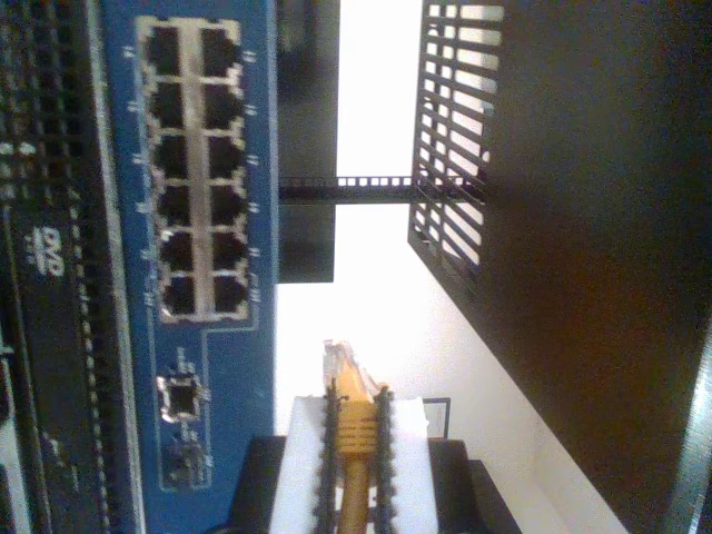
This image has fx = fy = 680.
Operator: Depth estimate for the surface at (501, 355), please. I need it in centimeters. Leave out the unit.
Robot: 42.7
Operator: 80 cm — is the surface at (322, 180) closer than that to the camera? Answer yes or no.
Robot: no
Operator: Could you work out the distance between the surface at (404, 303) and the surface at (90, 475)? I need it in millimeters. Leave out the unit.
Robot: 2656
